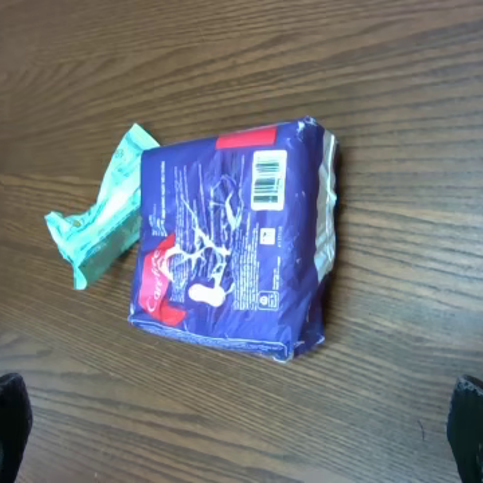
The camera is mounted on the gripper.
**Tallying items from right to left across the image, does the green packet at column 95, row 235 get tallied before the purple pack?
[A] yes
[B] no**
[B] no

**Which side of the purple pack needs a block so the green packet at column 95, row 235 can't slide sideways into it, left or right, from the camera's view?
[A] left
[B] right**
[A] left

